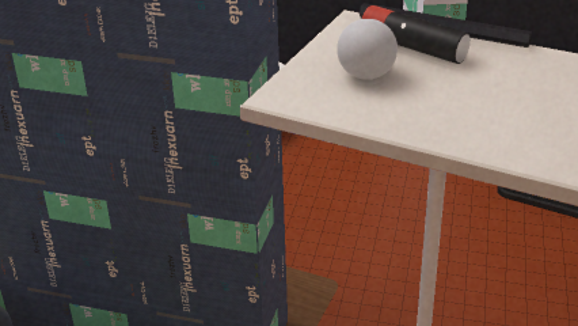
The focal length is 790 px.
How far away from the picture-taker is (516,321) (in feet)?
1.88

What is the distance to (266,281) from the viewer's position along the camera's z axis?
503 millimetres

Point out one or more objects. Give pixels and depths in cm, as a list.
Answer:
- ball [367, 49]: 31.6 cm
- battery [424, 34]: 34.2 cm

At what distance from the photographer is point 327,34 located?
0.37 m

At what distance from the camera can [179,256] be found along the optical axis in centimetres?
49.5

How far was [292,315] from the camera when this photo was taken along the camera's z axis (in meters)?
0.58

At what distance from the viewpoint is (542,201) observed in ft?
2.20

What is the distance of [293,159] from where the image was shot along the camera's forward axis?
0.75m
